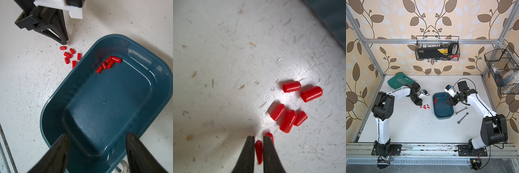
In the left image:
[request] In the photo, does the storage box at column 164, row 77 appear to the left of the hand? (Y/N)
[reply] N
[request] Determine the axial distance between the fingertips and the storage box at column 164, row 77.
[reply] 4.1 inches
